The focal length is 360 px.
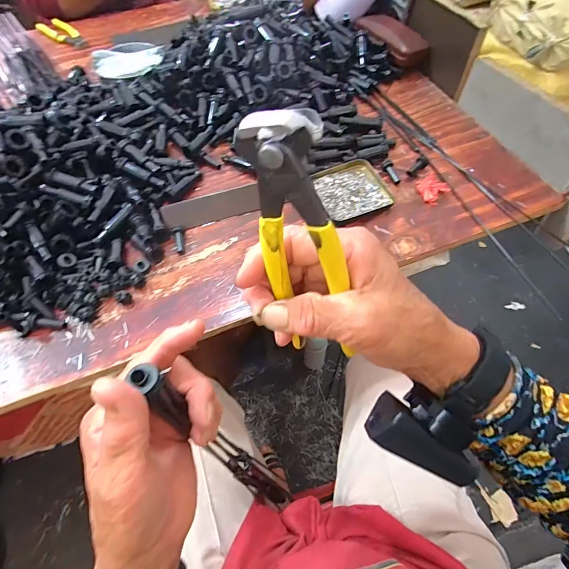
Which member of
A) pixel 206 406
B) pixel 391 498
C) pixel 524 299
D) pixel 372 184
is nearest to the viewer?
pixel 206 406

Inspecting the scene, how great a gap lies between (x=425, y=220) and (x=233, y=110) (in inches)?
13.25

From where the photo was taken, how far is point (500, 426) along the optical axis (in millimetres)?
230

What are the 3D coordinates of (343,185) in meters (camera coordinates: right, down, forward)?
(0.083, -0.140, 0.509)

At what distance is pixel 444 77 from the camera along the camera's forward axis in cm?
60.8

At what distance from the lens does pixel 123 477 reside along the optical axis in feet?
0.591

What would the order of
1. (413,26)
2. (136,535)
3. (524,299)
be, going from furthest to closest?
1. (524,299)
2. (413,26)
3. (136,535)

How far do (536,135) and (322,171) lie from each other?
11.56 inches

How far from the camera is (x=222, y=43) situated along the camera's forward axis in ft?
1.988

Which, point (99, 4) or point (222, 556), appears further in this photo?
point (99, 4)

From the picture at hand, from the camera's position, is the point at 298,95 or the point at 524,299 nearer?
the point at 298,95

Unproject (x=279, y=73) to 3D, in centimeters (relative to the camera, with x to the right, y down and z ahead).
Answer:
(-0.8, -33.2, 56.5)

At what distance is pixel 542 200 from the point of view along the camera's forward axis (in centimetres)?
48.3

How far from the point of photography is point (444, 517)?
416 mm

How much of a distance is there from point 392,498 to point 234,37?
28.34 inches

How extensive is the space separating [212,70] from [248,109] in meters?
0.101

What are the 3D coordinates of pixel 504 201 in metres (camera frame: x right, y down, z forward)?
(0.295, -0.111, 0.482)

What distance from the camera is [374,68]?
0.621 metres

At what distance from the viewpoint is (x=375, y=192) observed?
1.646 ft

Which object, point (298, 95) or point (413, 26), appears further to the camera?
point (413, 26)

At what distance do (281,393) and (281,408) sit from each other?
0.142ft

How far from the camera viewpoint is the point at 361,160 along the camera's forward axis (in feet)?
1.730

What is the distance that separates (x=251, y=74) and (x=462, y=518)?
67.3 centimetres
